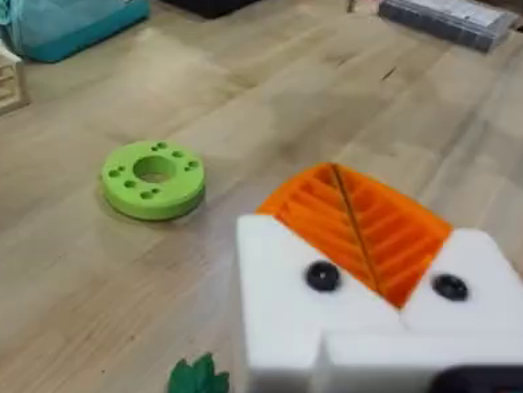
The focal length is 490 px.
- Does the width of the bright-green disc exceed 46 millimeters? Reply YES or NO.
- YES.
